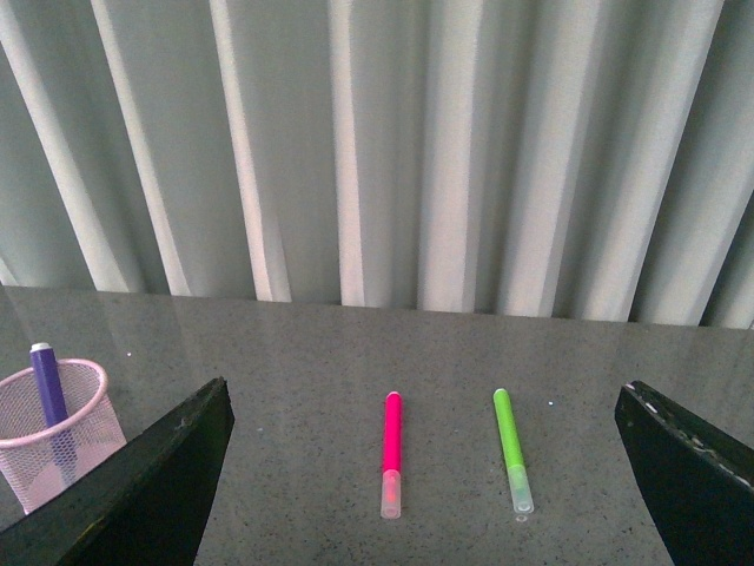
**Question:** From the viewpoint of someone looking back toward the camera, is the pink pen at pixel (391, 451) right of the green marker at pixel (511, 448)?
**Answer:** yes

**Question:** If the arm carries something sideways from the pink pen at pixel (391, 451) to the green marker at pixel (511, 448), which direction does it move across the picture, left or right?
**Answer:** right

